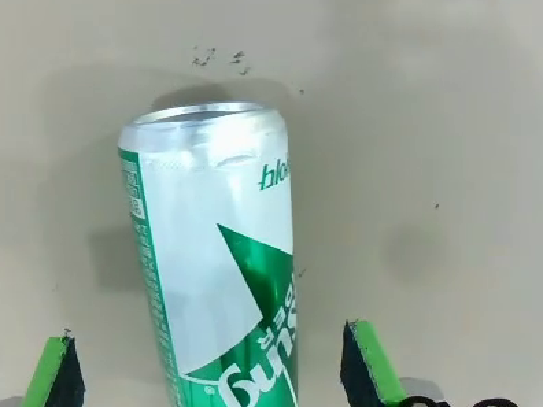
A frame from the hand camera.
**Question:** Does the point at (471, 129) or the point at (232, 150) sit farther from the camera?
A. the point at (471, 129)
B. the point at (232, 150)
**Answer:** A.

**Question:** Which of the point at (15, 346) and the point at (277, 195) is the camera farther from?
A. the point at (15, 346)
B. the point at (277, 195)
**Answer:** A.

**Question:** How far off is the point at (454, 259) from whoever took this picture?
A. 38.2 centimeters
B. 20.0 centimeters
C. 10.5 centimeters
**Answer:** B.

**Question:** If you measured straight from the point at (458, 356) to the point at (277, 195) with a ruler, what would you get?
A. 27.2 centimeters
B. 14.0 centimeters
C. 7.1 centimeters
D. 3.7 centimeters
**Answer:** B.

